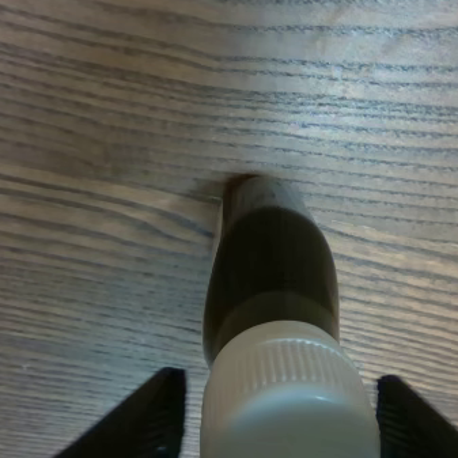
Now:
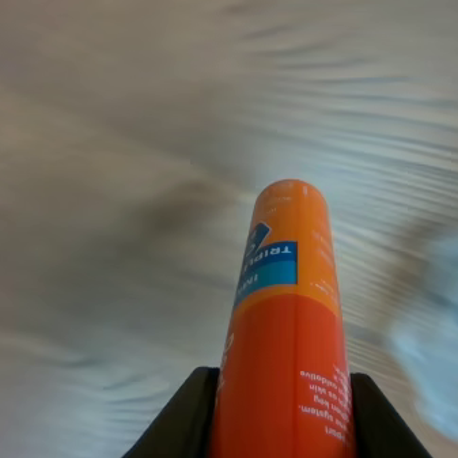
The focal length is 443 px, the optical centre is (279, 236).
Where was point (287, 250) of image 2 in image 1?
moved
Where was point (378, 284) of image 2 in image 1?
out of view
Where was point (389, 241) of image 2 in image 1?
out of view
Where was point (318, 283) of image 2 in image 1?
moved
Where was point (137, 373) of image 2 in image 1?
out of view
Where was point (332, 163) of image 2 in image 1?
[405, 142]
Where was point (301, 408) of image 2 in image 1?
moved
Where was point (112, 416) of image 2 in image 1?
out of view
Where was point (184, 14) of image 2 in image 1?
out of view
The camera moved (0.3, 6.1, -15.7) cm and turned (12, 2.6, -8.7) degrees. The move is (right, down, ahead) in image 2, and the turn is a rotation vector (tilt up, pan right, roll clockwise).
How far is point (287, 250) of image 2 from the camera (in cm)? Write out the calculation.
Same point in image 1: it moved, so can't triangulate
Depth ≈ 10.9 cm
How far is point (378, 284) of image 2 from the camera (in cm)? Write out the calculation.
Same point in image 1: out of view, so can't triangulate
Depth ≈ 34.5 cm
